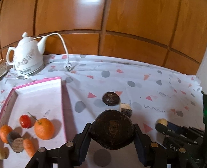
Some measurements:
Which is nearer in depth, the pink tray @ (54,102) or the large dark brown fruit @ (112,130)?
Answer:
large dark brown fruit
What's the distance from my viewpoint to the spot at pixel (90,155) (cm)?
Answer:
13.1
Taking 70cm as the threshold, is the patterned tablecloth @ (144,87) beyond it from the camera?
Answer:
No
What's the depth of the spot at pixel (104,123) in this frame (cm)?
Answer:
10.1
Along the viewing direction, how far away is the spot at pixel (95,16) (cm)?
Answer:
38.8
